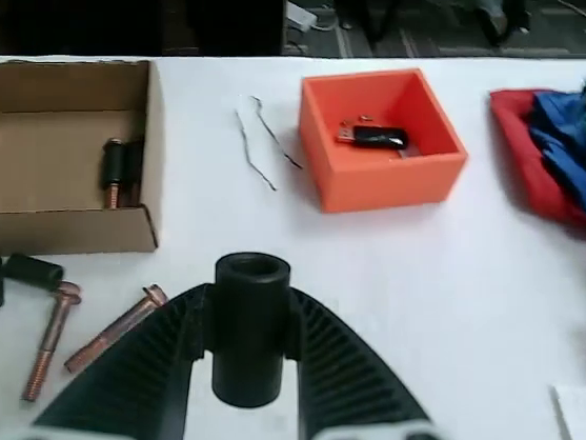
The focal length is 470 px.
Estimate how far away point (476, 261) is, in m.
0.345
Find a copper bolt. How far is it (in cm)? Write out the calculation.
Pixel: (68, 293)
Edge pixels: (35, 400), (71, 283)
Span in pixels = sqrt((71 - 35)**2 + (400 - 283)**2) = 122 px
Real span ~ 7.2 cm
Distance = focal length * real span / span in pixels = 470 * 7.2 / 122 = 27.7 cm
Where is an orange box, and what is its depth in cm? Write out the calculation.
Pixel: (356, 178)
Edge pixels: (304, 146), (454, 133)
Span in pixels = sqrt((454 - 304)**2 + (146 - 133)**2) = 151 px
Real span ~ 11.2 cm
Distance = focal length * real span / span in pixels = 470 * 11.2 / 151 = 34.9 cm
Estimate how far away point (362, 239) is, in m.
0.352
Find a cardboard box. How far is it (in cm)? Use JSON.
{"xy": [7, 185], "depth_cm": 36.9}
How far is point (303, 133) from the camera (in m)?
0.398
